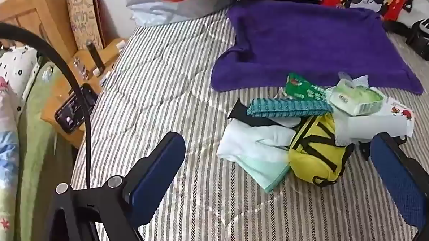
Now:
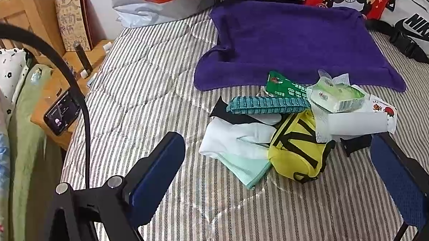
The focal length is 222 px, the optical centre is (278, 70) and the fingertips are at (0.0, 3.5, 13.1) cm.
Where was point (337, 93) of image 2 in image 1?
[357, 96]
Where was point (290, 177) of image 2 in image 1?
[309, 181]
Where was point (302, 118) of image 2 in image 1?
[321, 120]
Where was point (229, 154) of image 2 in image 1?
[248, 157]
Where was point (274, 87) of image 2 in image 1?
[293, 89]
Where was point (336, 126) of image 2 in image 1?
[355, 129]
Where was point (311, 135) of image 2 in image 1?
[330, 138]
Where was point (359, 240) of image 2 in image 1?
out of view
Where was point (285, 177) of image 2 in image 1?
[304, 181]
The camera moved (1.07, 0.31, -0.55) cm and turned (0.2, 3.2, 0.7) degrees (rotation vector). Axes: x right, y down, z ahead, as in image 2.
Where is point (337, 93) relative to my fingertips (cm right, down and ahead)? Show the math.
Same point in image 1: (357, 96)
Lens distortion: small
Corrected for the turn = (357, 96) rotated by (-0.2, -3.2, -0.7) degrees = (344, 95)
Disparity in x = 344 - 337 = 7 px, too small to triangulate
Estimated depth ≈ 30.7 cm
Right of the camera ≈ 8.4 cm
Down from the camera ≈ 3.3 cm
From the fingertips = (right, down, depth) - fingertips = (8.4, 3.3, 30.7) - (0.0, 3.5, 13.1) = (8.4, -0.2, 17.6) cm
Between the fingers? no
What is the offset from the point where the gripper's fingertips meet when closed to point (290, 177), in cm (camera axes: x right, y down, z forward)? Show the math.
Same point in image 1: (309, 181)
Lens distortion: too large to triangulate
Estimated depth ≈ 25.4 cm
Right of the camera ≈ 1.6 cm
Down from the camera ≈ 13.3 cm
From the fingertips = (right, down, depth) - fingertips = (1.6, 13.3, 25.4) - (0.0, 3.5, 13.1) = (1.6, 9.8, 12.3) cm
Between the fingers? no
